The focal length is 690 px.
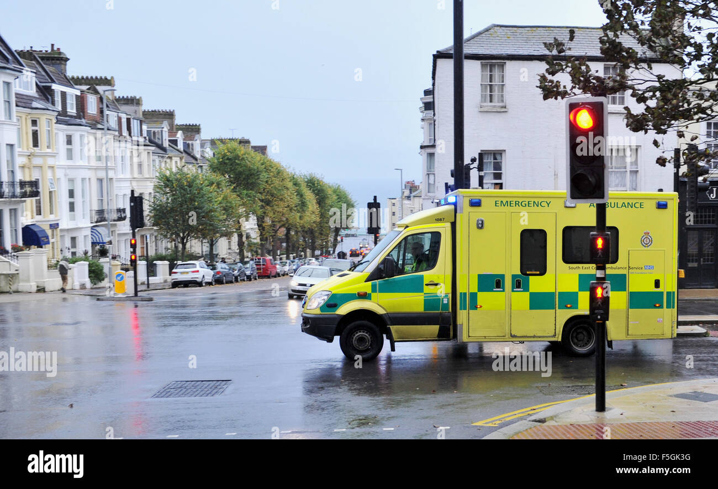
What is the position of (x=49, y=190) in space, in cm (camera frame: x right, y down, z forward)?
(-1966, -343, 4422)

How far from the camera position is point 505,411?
9.09 m

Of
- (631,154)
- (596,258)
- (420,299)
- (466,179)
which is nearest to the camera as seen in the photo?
(596,258)

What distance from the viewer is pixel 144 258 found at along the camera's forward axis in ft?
178

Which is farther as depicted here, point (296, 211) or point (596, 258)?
point (296, 211)

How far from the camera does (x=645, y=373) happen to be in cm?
1159

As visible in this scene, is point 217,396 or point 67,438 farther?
point 217,396

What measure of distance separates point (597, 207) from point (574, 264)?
4.50m

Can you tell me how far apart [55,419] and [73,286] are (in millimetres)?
27679

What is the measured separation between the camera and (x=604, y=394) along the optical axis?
8328 millimetres

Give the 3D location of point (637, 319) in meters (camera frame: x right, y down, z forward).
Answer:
(5.08, 1.37, 12.68)

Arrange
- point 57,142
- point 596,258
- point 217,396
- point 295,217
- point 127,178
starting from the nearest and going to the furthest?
point 596,258 → point 217,396 → point 57,142 → point 127,178 → point 295,217

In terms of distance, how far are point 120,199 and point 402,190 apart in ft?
97.9

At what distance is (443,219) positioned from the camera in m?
12.7

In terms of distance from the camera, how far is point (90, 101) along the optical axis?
172 feet

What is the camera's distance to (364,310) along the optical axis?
1247 cm

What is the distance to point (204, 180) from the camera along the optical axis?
53594mm

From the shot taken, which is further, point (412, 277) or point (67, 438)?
point (412, 277)

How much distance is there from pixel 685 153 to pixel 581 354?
460 cm

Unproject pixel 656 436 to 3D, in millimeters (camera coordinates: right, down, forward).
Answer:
(3145, 2032, 7336)

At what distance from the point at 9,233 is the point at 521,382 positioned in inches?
1347
